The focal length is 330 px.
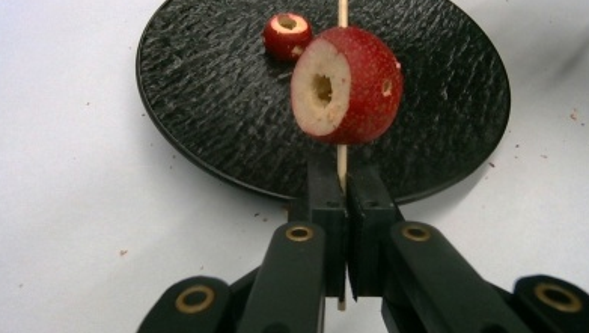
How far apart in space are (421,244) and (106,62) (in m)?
0.211

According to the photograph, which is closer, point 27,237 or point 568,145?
point 27,237

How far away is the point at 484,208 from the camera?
159 millimetres

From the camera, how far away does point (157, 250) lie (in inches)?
5.49

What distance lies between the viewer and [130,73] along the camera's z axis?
0.196m

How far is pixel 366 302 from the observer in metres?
0.129

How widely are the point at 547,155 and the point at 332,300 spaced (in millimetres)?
150

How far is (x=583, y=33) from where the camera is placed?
0.823ft

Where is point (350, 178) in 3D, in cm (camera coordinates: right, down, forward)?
(1.5, 0.3, 8.8)

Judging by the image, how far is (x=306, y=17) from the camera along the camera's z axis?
22.1 centimetres

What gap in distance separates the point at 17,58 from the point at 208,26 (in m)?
0.116

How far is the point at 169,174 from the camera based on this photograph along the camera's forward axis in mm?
160

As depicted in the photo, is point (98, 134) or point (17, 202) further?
point (98, 134)

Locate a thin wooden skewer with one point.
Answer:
(342, 5)

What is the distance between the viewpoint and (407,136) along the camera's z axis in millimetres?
165

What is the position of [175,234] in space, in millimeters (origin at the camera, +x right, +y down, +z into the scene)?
(-52, 30, 144)

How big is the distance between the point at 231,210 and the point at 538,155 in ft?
0.563
